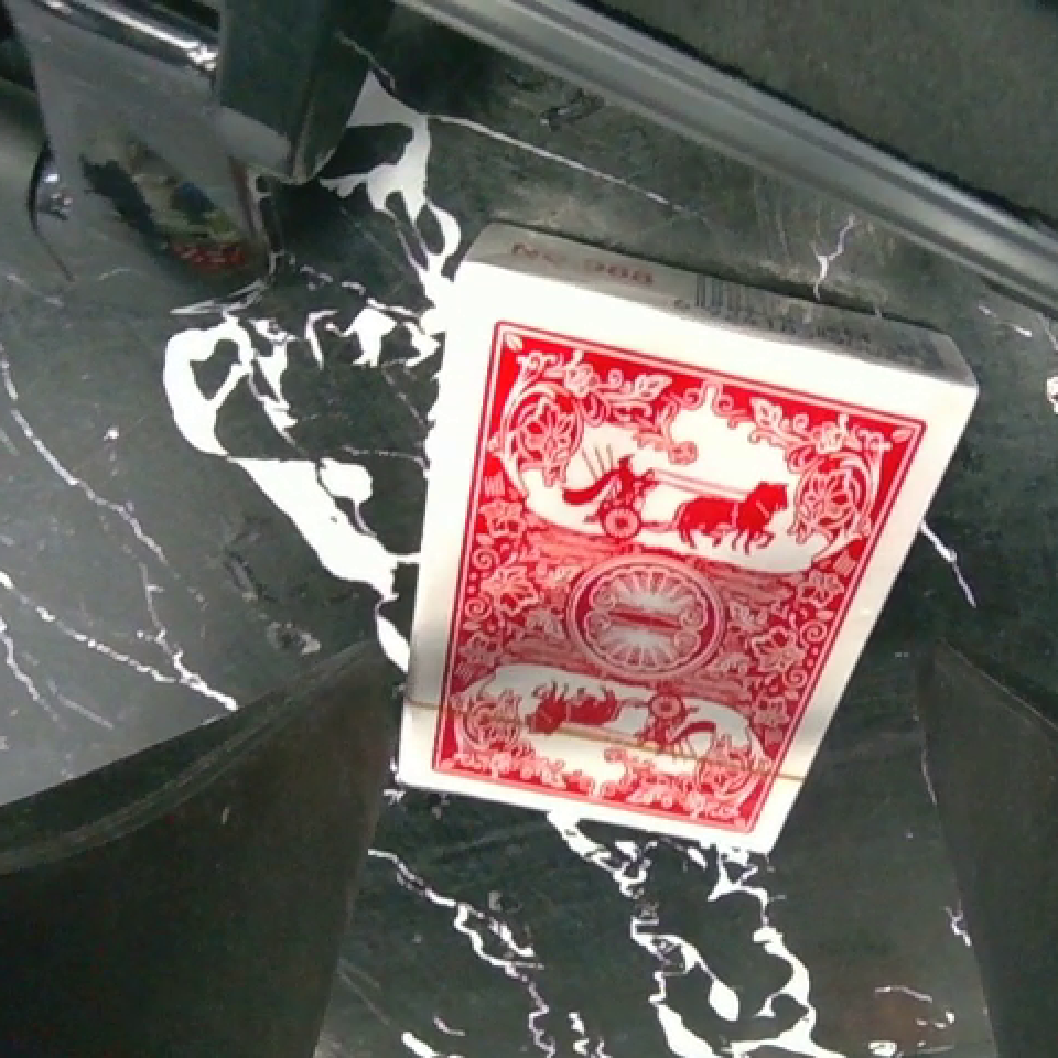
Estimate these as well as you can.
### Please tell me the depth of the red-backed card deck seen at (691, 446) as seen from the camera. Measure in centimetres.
about 12 cm

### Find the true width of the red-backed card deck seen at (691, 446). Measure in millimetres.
about 64 mm

